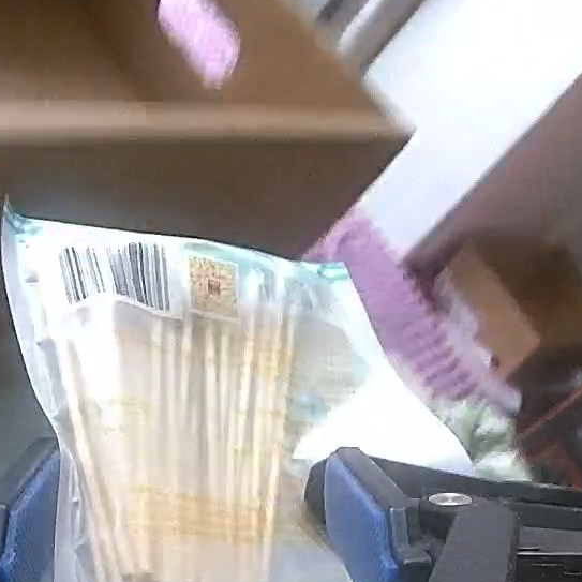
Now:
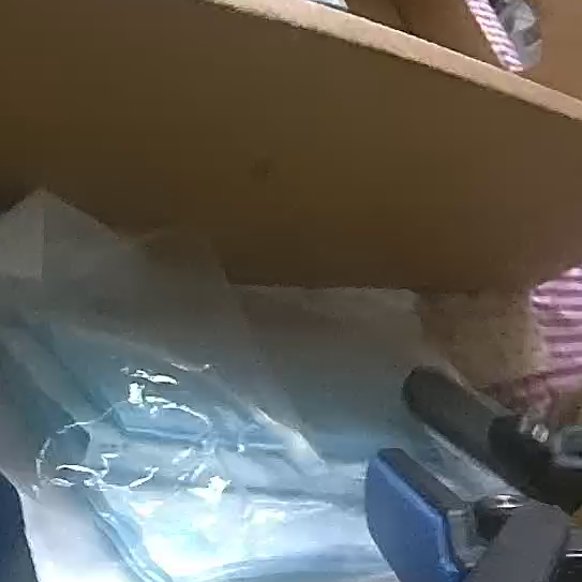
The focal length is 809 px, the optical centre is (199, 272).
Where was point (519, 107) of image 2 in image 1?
[125, 139]
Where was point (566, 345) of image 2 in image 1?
hidden
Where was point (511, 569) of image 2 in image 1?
on the gripper
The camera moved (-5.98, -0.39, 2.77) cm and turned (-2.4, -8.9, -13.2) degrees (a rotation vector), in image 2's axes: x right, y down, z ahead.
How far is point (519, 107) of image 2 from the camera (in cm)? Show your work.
Match in image 1: (125, 139)
Lens distortion: too large to triangulate
Estimated depth ≈ 19.7 cm
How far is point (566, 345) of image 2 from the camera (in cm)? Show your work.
Match in image 1: hidden, so can't triangulate
Estimated depth ≈ 38.1 cm
